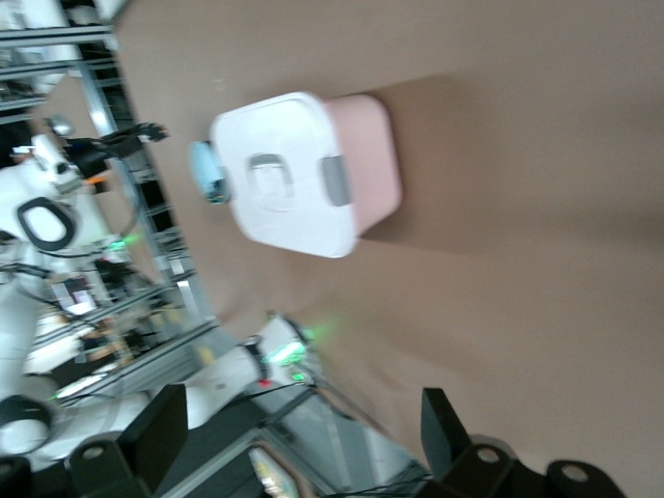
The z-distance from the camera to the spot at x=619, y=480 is 55.5 cm.
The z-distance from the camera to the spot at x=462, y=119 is 52.1 cm.
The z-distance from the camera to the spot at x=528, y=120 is 46.0 cm.
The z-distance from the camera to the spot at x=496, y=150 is 50.4 cm.
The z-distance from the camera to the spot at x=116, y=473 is 9.9 cm.
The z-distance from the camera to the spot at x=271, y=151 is 61.2 cm.
